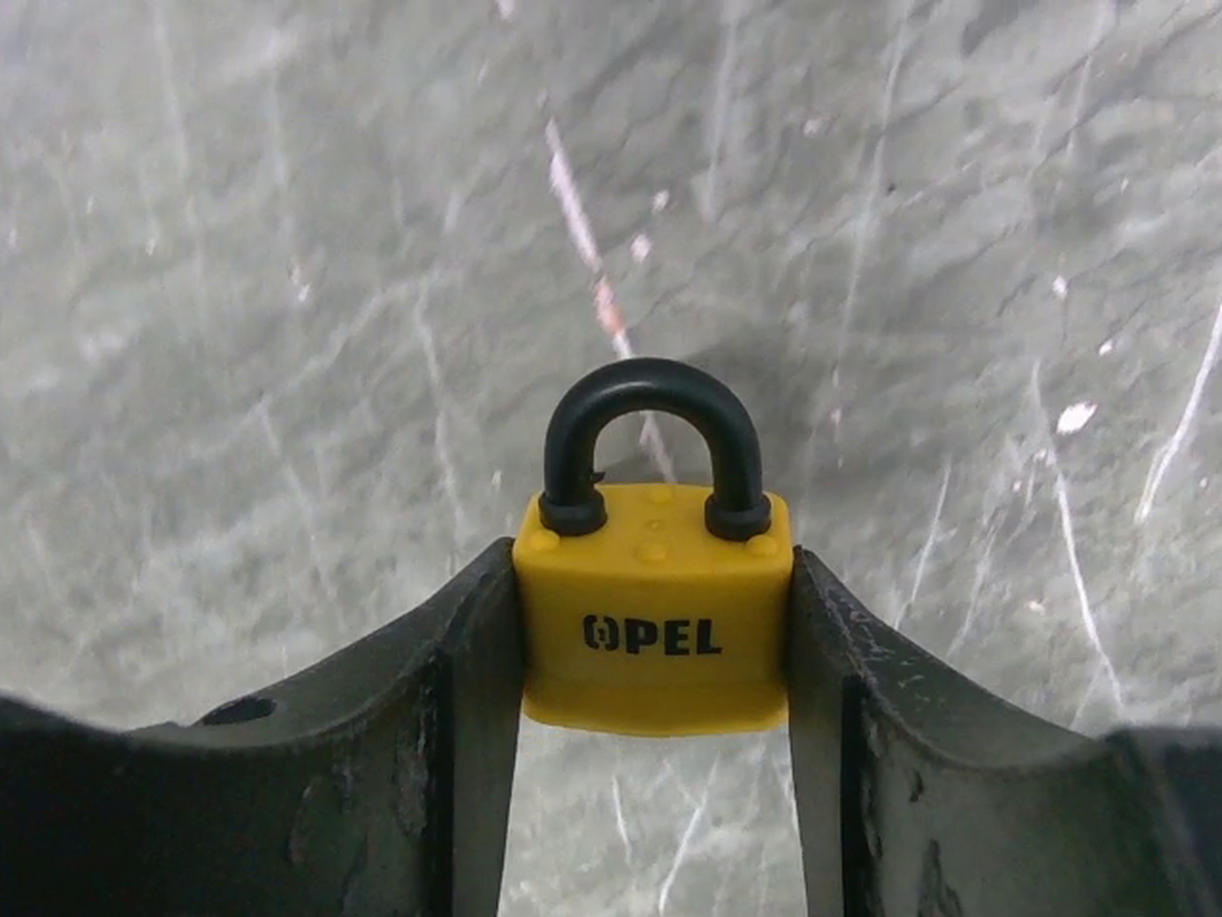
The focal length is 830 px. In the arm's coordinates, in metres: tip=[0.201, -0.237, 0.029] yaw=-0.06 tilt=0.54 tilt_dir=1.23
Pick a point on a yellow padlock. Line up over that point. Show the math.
Yellow padlock: at (652, 562)
Where the gripper would land: (665, 560)
Error right in the picture ~ -0.005 m
Error up in the picture ~ 0.011 m
Picture right, in the arm's axes = (cos(yaw), sin(yaw)) = (cos(-0.06), sin(-0.06)) = (0.998, -0.060)
Picture up, in the arm's axes = (-sin(yaw), cos(yaw)) = (0.060, 0.998)
Move = error right * picture right + error up * picture up = -0.005 * (0.998, -0.060) + 0.011 * (0.060, 0.998) = (-0.004, 0.011) m
Target = tip + move = (0.201, -0.237) + (-0.004, 0.011) = (0.197, -0.226) m
Length of the move = sqrt((-0.004)**2 + 0.011**2) = 0.012 m
Already lined up (within 0.02 m)? 0.012 < 0.02, so yes
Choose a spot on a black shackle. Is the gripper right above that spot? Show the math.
Black shackle: at (648, 383)
Where the gripper would land: (665, 560)
Error right in the picture ~ -0.005 m
Error up in the picture ~ 0.038 m
Picture right, in the arm's axes = (cos(yaw), sin(yaw)) = (cos(-0.06), sin(-0.06)) = (0.998, -0.060)
Picture up, in the arm's axes = (-sin(yaw), cos(yaw)) = (0.060, 0.998)
Move = error right * picture right + error up * picture up = -0.005 * (0.998, -0.060) + 0.038 * (0.060, 0.998) = (-0.003, 0.038) m
Target = tip + move = (0.201, -0.237) + (-0.003, 0.038) = (0.198, -0.199) m
Length of the move = sqrt((-0.003)**2 + 0.038**2) = 0.038 m
Lined up (within 0.02 m)? 0.038 >= 0.02, so no
